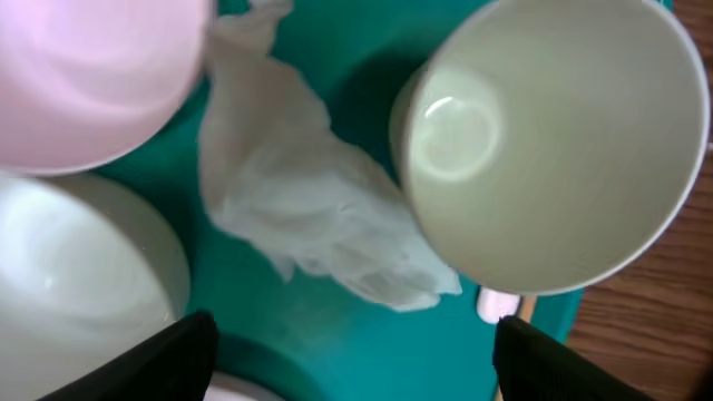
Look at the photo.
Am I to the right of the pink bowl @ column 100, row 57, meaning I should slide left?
Yes.
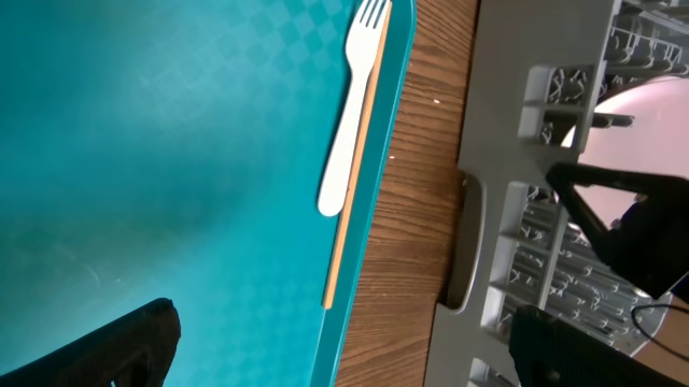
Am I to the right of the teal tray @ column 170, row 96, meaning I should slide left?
Yes.
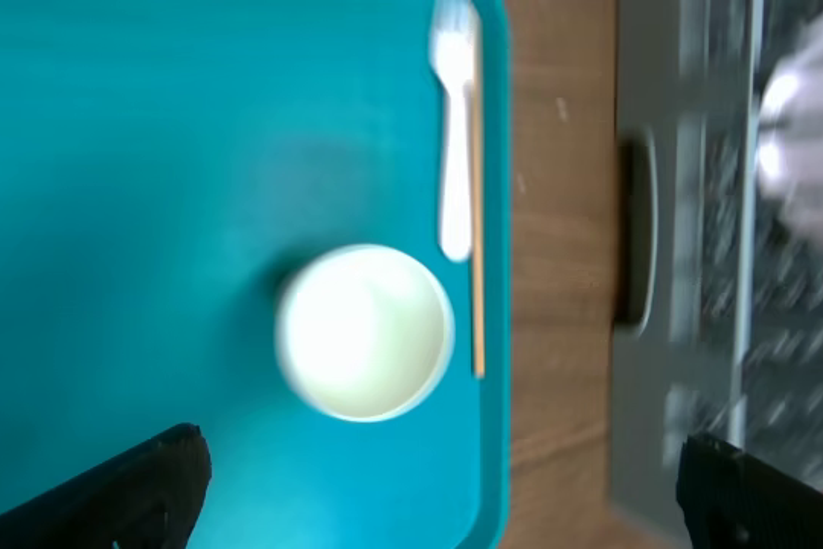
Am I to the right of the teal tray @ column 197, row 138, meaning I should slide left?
Yes.
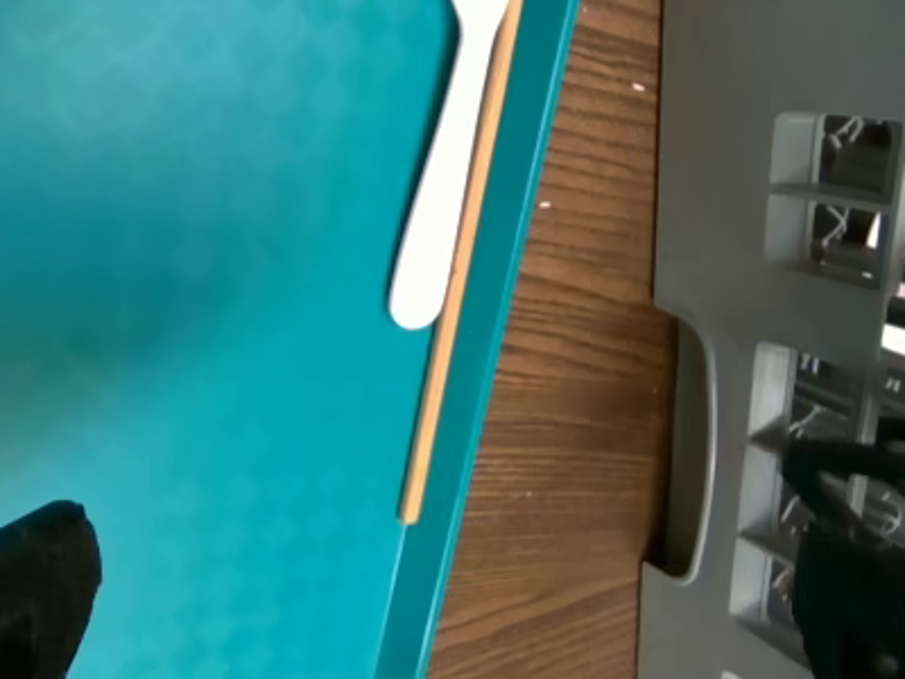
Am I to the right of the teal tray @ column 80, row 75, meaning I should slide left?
Yes.
